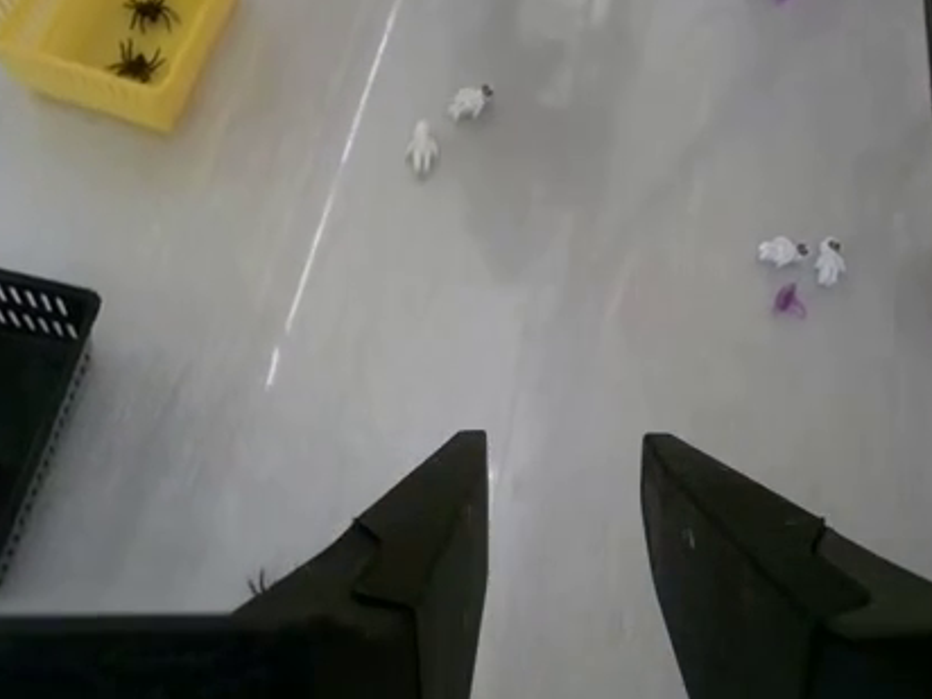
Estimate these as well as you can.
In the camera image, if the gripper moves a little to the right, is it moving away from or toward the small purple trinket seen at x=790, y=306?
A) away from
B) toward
B) toward
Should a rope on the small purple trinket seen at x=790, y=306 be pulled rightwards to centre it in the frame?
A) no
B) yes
A) no
